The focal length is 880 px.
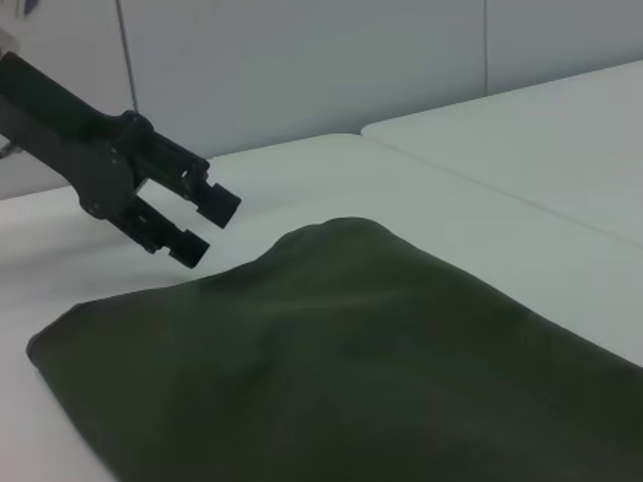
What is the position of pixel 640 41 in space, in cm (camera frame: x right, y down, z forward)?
(37.9, -23.7, 104.1)

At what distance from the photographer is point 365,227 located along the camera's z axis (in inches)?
23.43

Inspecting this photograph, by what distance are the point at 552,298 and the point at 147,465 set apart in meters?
0.245

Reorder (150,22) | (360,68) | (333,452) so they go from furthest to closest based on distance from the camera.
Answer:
(360,68)
(150,22)
(333,452)

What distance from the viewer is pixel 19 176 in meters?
0.762

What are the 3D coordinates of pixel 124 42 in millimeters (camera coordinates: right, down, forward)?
(-171, -173, 768)

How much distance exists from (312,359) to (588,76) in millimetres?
687

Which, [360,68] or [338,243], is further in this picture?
[360,68]

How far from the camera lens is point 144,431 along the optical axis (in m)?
0.397

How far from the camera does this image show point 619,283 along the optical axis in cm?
50.4

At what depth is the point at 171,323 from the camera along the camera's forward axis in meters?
0.495

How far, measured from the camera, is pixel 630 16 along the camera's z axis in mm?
1020

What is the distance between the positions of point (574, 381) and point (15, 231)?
449 millimetres

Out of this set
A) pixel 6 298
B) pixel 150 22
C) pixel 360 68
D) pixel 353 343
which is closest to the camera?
pixel 353 343

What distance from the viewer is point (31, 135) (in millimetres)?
536

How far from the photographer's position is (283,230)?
0.636m

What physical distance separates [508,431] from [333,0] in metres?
0.565

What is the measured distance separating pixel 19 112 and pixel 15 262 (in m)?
0.138

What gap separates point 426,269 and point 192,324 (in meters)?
0.149

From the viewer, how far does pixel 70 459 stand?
1.287 ft

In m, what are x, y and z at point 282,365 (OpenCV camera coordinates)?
(-0.019, 0.061, 0.435)

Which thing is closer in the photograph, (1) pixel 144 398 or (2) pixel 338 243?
(1) pixel 144 398

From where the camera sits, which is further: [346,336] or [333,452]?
[346,336]
